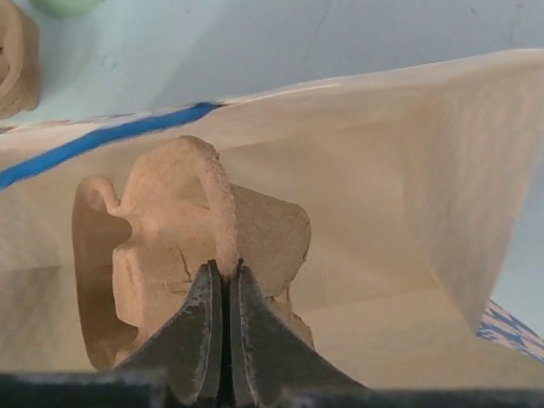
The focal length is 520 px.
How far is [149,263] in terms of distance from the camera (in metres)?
0.181

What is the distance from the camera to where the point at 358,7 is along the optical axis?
1.553ft

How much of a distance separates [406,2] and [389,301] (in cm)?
26.8

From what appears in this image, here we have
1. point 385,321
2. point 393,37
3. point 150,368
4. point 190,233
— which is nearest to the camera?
point 150,368

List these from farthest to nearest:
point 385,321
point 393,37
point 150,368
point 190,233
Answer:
point 393,37
point 385,321
point 190,233
point 150,368

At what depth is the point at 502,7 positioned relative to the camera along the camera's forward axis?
1.518ft

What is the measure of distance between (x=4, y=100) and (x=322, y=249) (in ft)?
0.935

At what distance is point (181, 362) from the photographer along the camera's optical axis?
8.0cm

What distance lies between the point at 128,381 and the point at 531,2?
0.520 m

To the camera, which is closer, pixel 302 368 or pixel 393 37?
pixel 302 368

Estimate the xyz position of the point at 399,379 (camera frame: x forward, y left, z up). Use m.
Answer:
(0.352, -0.086, -0.120)

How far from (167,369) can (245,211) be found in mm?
83

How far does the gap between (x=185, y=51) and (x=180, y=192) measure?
343 mm

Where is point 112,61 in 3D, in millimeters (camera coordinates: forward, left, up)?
(481, 151, 135)

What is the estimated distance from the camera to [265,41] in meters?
0.473

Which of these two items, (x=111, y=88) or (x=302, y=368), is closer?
(x=302, y=368)

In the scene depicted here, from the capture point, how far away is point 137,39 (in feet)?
1.588

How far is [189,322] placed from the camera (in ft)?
0.327

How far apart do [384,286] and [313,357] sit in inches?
12.06

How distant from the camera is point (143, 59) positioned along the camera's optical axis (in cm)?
47.9

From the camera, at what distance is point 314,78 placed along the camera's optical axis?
46.2 cm

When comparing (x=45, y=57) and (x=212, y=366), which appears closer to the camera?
(x=212, y=366)

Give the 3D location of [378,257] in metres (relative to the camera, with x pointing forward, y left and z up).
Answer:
(0.381, -0.077, -0.039)
